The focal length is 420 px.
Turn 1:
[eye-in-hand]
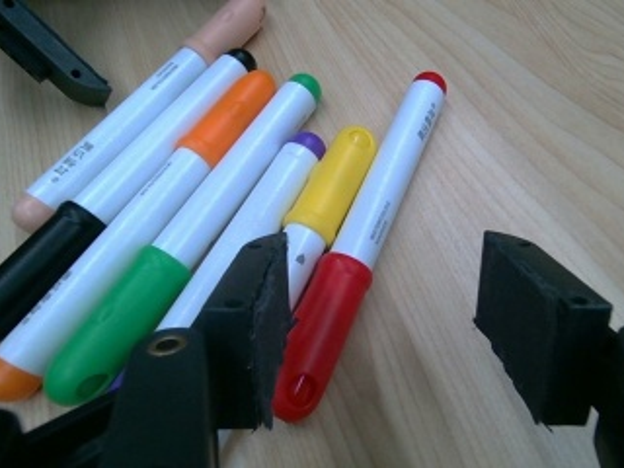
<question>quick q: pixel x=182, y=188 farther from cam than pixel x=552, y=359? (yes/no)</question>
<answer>Yes.</answer>
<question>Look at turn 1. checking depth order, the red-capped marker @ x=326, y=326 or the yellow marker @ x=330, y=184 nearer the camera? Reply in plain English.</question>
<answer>The red-capped marker is closer to the camera.</answer>
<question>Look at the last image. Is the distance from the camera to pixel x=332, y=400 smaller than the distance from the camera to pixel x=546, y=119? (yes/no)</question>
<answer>Yes.</answer>
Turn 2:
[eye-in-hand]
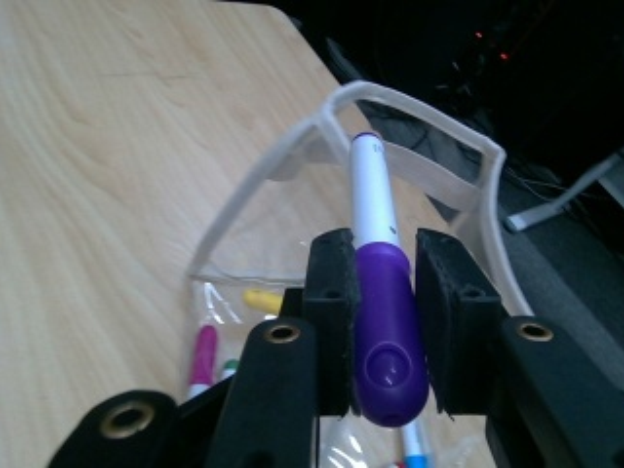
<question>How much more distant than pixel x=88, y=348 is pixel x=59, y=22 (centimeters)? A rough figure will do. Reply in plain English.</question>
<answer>I'd say 17cm.</answer>
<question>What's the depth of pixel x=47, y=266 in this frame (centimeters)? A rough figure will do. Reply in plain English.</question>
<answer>Roughly 33cm from the viewpoint.</answer>
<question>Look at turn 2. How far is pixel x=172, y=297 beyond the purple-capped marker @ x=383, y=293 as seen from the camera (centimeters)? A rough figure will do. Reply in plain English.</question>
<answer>About 26cm.</answer>
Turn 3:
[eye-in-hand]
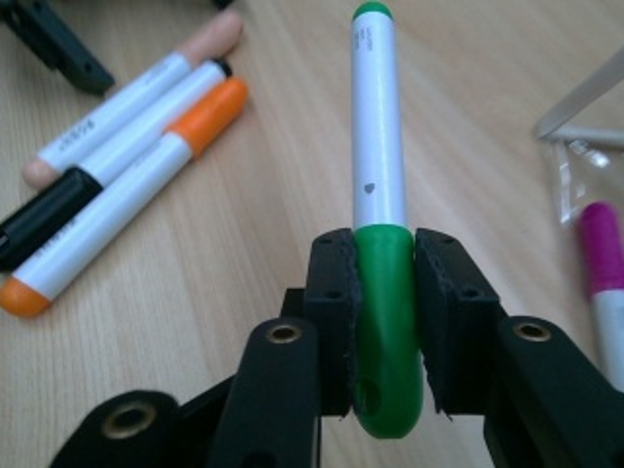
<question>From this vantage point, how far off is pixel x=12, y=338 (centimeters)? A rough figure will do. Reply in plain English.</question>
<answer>It's roughly 16cm from the lens.</answer>
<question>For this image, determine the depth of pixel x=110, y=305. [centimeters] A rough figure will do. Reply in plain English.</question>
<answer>It's 16cm away.</answer>
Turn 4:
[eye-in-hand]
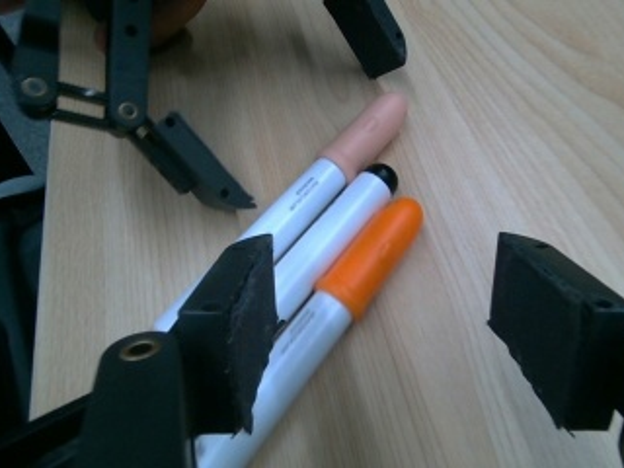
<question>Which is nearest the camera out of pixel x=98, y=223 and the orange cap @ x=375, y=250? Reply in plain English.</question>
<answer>It's the orange cap @ x=375, y=250.</answer>
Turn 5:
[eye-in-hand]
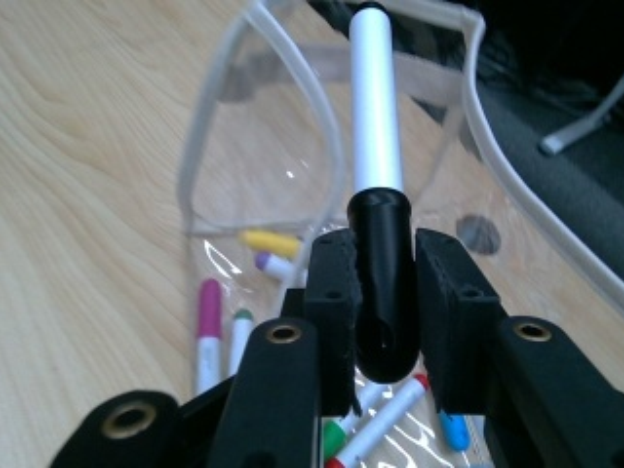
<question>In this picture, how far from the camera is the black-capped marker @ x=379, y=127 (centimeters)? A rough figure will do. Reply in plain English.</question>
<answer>13cm or so.</answer>
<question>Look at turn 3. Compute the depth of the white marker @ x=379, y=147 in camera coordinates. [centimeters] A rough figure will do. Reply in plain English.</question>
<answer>Looks like 12cm.</answer>
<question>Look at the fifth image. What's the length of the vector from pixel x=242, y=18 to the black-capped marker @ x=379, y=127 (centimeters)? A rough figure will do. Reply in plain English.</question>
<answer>That's roughly 11cm.</answer>
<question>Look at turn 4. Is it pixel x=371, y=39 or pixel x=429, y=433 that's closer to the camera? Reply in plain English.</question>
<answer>Looks like pixel x=429, y=433.</answer>
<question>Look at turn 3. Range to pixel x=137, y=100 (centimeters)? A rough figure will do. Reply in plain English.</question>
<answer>About 20cm.</answer>
